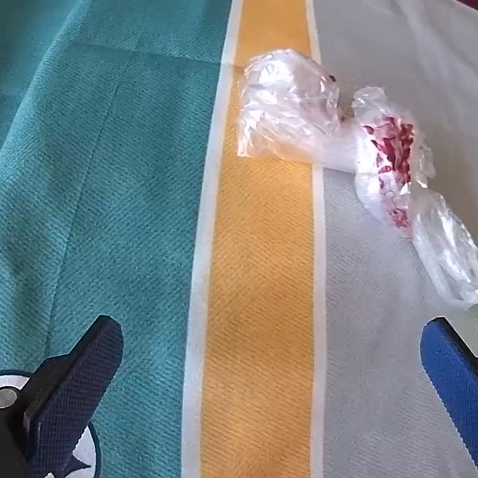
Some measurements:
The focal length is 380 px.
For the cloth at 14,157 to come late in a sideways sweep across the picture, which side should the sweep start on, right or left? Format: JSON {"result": "right"}
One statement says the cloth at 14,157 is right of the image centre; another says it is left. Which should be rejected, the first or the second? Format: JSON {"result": "the first"}
